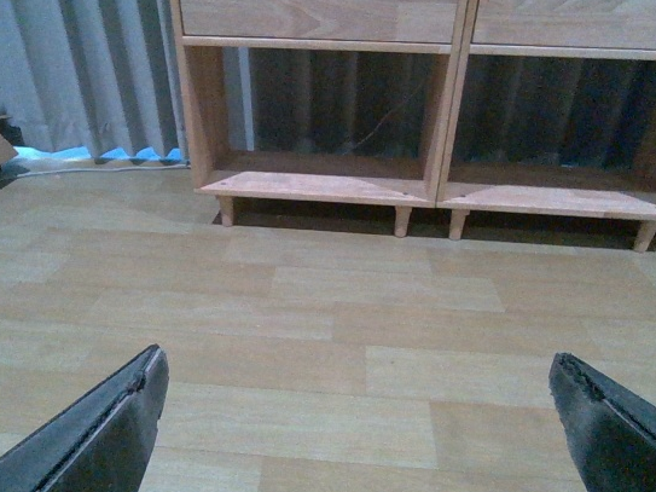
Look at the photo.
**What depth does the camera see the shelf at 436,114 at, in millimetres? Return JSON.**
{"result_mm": 1105}

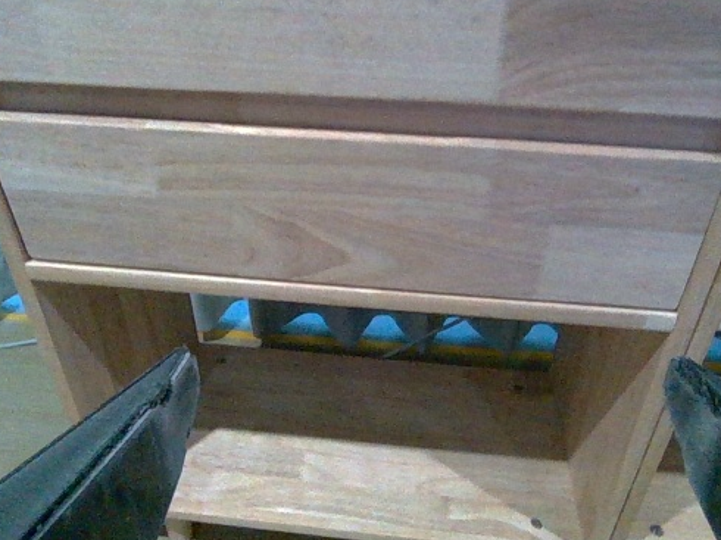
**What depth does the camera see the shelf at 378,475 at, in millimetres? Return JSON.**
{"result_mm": 774}

